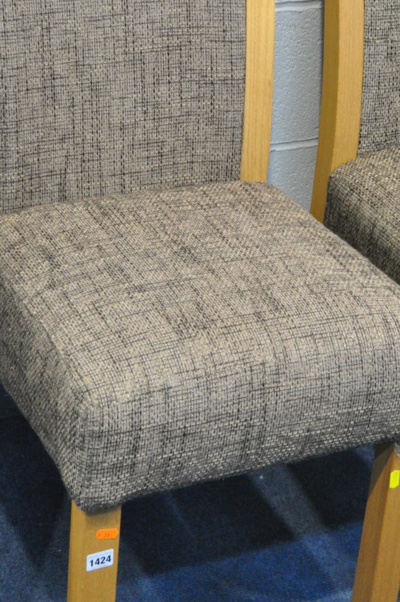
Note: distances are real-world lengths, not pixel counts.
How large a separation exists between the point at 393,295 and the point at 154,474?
31cm

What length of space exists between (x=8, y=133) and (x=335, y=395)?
0.47m

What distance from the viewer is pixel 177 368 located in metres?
1.10

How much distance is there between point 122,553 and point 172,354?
1.55 feet

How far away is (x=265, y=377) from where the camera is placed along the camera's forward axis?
112 cm

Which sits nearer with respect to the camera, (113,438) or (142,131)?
(113,438)

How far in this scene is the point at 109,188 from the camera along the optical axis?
4.55ft

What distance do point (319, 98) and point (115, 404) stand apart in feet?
2.40

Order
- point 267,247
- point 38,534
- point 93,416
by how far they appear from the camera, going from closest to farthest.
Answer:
1. point 93,416
2. point 267,247
3. point 38,534

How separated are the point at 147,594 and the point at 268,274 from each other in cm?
45

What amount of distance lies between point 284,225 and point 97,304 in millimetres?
267

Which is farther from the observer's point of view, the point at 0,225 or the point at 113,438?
the point at 0,225

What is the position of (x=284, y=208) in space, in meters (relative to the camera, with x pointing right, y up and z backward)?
(0.10, 0.11, -1.37)

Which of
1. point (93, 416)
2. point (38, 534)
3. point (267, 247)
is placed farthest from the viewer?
point (38, 534)

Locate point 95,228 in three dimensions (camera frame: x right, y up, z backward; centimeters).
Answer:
(-11, 8, -128)

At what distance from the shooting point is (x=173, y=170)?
4.63 ft

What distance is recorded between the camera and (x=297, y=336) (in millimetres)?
1144

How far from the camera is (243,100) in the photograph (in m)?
1.41

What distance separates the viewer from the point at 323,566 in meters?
1.48

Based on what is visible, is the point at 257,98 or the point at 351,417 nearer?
the point at 351,417

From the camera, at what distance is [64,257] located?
4.04ft

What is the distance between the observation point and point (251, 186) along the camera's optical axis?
142cm

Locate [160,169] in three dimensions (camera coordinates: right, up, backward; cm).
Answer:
(-5, 16, -140)
